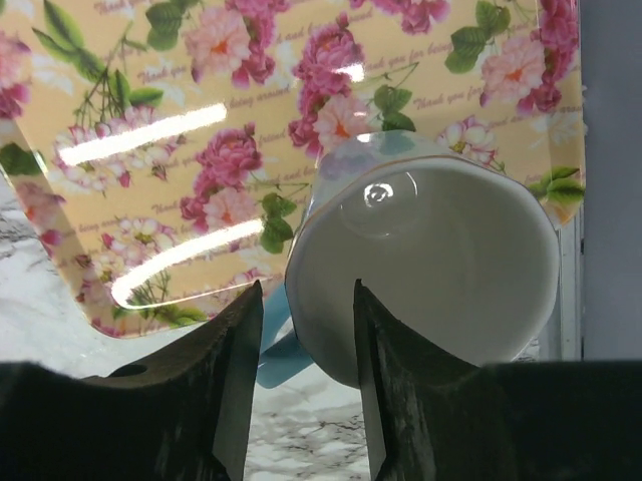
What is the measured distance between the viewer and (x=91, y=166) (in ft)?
0.72

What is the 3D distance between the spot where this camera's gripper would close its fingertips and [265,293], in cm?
9.7

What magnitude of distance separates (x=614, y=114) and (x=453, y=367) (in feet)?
0.76

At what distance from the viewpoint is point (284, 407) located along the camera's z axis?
0.927ft

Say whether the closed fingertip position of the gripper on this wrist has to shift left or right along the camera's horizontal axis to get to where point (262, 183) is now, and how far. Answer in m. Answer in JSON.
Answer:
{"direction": "left", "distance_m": 0.028}

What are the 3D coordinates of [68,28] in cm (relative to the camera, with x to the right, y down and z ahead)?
(-12.8, -10.7, 19.5)

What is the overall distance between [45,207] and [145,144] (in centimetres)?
7.0

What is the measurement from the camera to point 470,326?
0.513ft

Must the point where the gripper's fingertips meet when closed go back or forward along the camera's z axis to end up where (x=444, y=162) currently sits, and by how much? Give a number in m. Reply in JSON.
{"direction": "back", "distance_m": 0.035}

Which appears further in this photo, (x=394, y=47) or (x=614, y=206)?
(x=614, y=206)

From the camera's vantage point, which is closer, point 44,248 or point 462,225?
point 462,225

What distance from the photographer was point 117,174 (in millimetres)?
220

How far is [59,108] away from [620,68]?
0.30 metres

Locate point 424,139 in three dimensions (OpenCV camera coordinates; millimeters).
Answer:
(51, -52, 199)

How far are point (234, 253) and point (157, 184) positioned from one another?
0.06 metres

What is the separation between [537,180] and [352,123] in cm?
10.9

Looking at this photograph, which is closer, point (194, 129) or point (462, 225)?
point (462, 225)

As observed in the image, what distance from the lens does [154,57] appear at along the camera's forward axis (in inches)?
7.81

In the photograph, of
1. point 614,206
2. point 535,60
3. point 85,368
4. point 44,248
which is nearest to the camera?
point 535,60

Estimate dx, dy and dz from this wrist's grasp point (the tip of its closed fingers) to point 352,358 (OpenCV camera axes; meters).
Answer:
(0.017, 0.023, -0.004)

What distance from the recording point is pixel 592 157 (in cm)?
24.8

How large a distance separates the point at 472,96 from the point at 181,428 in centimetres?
20.3

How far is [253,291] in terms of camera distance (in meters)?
0.14

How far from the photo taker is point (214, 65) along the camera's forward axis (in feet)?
0.65

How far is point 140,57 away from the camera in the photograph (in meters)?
0.20

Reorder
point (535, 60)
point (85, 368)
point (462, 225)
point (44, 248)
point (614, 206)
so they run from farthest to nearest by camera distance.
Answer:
1. point (85, 368)
2. point (614, 206)
3. point (44, 248)
4. point (535, 60)
5. point (462, 225)

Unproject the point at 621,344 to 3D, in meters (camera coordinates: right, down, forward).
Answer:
(0.204, 0.070, 0.267)
